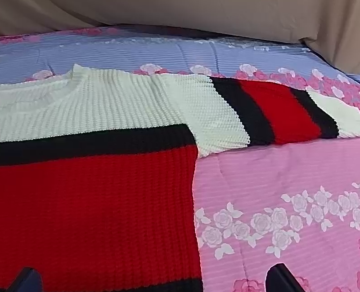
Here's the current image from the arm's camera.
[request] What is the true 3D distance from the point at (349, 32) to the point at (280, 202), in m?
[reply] 0.541
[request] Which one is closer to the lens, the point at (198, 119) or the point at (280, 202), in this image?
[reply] point at (280, 202)
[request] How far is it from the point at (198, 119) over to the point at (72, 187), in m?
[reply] 0.199
